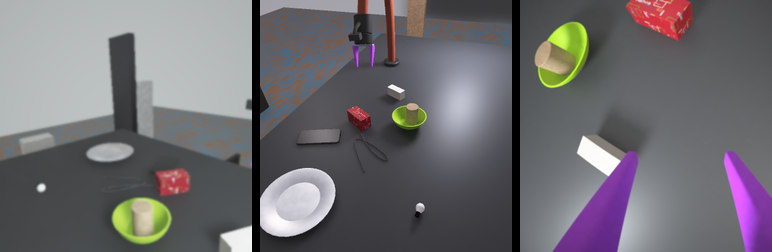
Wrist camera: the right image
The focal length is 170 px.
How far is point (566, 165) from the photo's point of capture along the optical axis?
31.9 cm

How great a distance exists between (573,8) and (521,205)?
0.532 meters

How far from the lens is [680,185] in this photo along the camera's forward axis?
25.1cm

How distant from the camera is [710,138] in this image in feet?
0.780

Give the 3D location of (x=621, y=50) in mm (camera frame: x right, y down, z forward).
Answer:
(-48, -131, 284)

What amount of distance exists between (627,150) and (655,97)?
93mm

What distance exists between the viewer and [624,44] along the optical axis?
0.283m

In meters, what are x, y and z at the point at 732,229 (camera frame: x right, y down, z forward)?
(0.133, 0.171, 0.223)

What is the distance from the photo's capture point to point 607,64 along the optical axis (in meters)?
0.291

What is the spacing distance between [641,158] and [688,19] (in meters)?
0.229

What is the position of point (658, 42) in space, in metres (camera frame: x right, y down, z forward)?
(0.017, -0.136, 0.263)

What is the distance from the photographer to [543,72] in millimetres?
304

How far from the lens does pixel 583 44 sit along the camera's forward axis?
0.999 feet

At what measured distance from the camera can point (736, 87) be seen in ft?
0.740

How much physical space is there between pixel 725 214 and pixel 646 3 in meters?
0.345

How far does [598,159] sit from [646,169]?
0.247ft

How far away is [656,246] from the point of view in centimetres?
26.4
